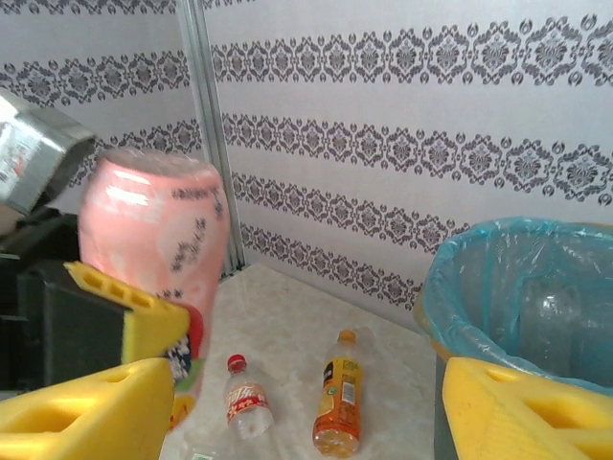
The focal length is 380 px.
What direction, left or right, puts the gripper in line with the pink bottle @ (154, 224)?
Answer:
left
Euclidean distance, fingertips → the orange juice bottle @ (337, 430)? Measure in meters. Round it.
Answer:
0.44
What forward distance along the tool axis separates the fingertips from the pink bottle @ (154, 224)? Measure in meters. Round it.
Answer:
0.09
